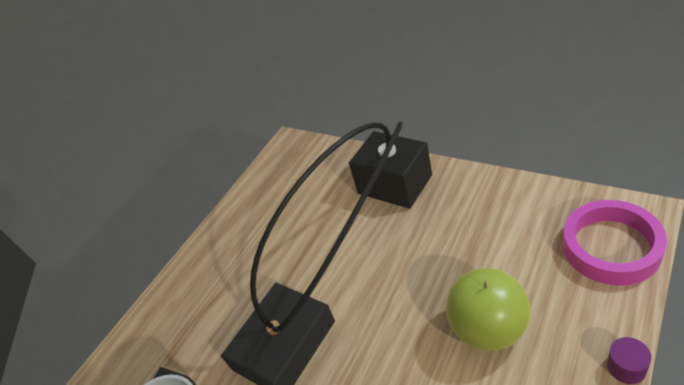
estimated depth of the spot at (337, 168)	30.7 in
closer to camera (the cylinder at pixel (628, 360) vs the spot at (304, 31))	the cylinder at pixel (628, 360)
closest to lens, the spot at (291, 82) or the spot at (600, 276)	the spot at (600, 276)
the spot at (482, 291) depth estimate	19.8 in
the spot at (672, 324) z-depth	46.1 in
the cylinder at pixel (628, 360) to the spot at (337, 168) dist	17.3 in
camera depth of the spot at (288, 328)	22.3 in
